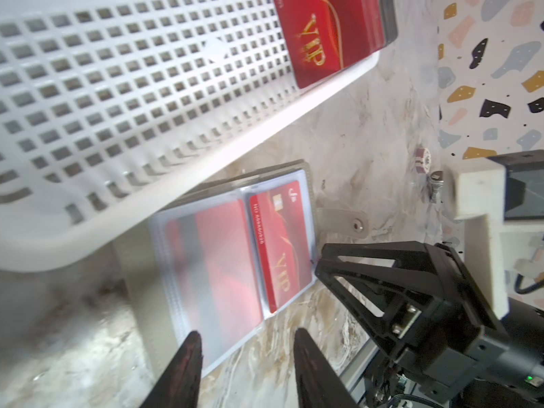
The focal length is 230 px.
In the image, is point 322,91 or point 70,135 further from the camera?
point 322,91

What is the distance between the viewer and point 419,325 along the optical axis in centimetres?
16.5

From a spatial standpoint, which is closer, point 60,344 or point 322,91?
point 60,344

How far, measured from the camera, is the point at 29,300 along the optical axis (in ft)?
0.289

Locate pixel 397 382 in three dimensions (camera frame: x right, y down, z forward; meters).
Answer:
(0.181, 0.245, 0.347)

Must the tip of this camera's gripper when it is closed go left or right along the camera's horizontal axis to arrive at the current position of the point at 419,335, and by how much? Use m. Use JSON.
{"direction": "right", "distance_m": 0.111}

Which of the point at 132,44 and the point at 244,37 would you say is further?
the point at 244,37

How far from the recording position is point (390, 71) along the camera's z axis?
33.1cm

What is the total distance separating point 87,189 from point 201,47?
101mm

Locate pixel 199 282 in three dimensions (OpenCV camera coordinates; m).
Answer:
(-0.048, 0.048, 0.144)

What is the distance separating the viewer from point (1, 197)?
82 mm

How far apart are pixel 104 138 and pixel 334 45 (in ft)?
0.518

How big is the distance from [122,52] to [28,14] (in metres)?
0.034

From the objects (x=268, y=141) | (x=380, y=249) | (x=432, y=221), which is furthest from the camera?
(x=432, y=221)

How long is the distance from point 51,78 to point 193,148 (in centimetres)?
7.0

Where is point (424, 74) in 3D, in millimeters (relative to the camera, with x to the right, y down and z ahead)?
(250, -200, 419)

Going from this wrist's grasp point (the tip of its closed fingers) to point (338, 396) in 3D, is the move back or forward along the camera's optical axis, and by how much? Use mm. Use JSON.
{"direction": "back", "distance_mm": 31}

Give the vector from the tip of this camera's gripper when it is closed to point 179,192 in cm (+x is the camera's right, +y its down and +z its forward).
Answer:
(-3.0, -5.8, 0.2)

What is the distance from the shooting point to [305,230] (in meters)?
0.211

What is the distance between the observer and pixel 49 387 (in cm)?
9.2

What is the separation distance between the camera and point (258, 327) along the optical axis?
18.0 cm

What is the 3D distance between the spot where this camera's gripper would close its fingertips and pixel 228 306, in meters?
0.072

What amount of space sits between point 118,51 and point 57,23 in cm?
2.3

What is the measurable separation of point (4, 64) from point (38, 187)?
1.84 inches

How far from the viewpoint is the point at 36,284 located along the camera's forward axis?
0.090 m

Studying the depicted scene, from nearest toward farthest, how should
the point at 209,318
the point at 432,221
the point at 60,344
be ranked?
1. the point at 60,344
2. the point at 209,318
3. the point at 432,221

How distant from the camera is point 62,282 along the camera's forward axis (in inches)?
3.77
